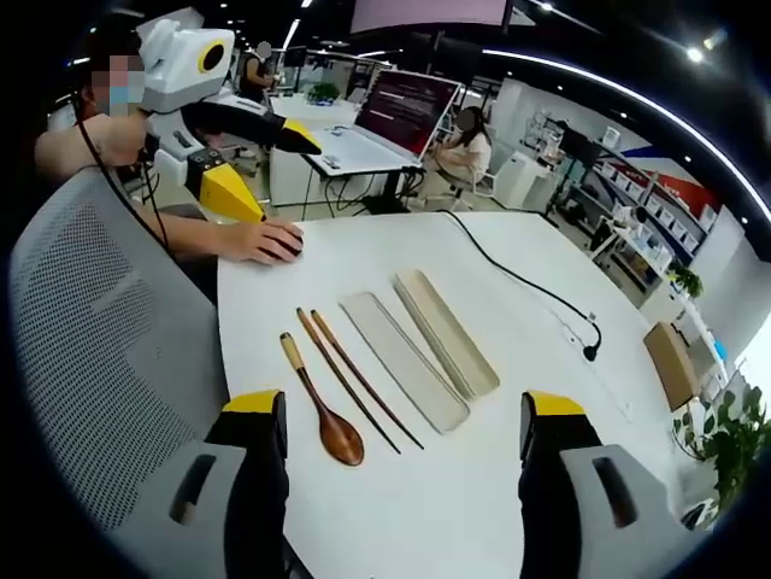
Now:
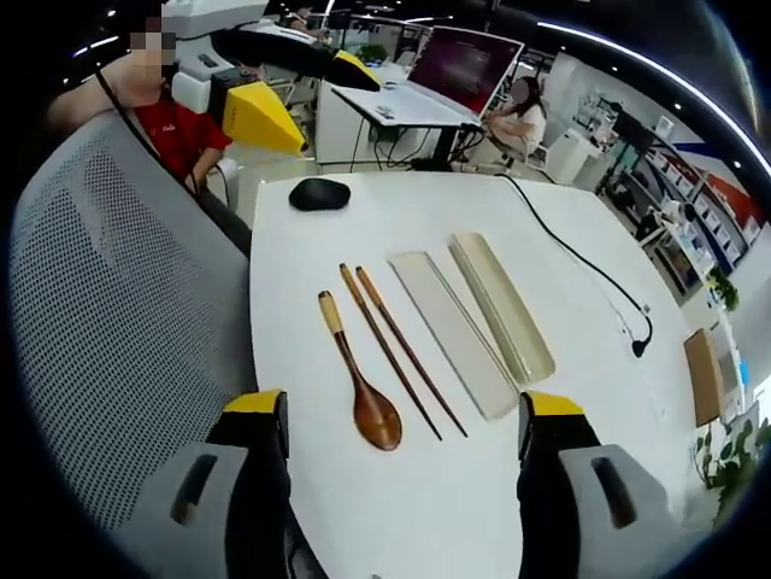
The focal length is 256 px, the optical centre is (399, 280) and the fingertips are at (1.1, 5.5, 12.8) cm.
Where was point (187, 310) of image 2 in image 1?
[162, 349]
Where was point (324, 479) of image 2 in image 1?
[303, 493]
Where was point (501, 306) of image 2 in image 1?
[443, 334]
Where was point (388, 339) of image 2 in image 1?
[343, 371]
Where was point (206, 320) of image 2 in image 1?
[180, 358]
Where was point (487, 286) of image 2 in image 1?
[428, 318]
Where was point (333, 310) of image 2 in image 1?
[293, 349]
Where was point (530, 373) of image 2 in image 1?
[474, 389]
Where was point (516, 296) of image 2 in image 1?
[456, 324]
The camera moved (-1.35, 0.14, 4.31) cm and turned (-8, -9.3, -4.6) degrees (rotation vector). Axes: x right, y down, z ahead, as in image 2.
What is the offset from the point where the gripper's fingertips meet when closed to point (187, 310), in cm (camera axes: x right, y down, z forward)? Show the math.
Same point in image 1: (162, 349)
Lens distortion: too large to triangulate
Depth by eye ≈ 16.7 cm
Right of the camera ≈ -18.7 cm
Down from the camera ≈ 2.6 cm
From the fingertips = (right, down, depth) − fingertips = (-18.7, 2.6, 16.7) − (1.1, 5.5, 12.8) = (-19.8, -2.9, 3.9) cm
Would the fingertips close on that exact spot? no
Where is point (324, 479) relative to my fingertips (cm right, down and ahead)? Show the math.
Same point in image 1: (303, 493)
Lens distortion: too large to triangulate
Depth by eye ≈ 16.7 cm
Right of the camera ≈ -6.6 cm
Down from the camera ≈ 17.5 cm
From the fingertips = (right, down, depth) − fingertips = (-6.6, 17.5, 16.7) − (1.1, 5.5, 12.8) = (-7.7, 12.0, 3.9) cm
Would the fingertips close on that exact spot? no
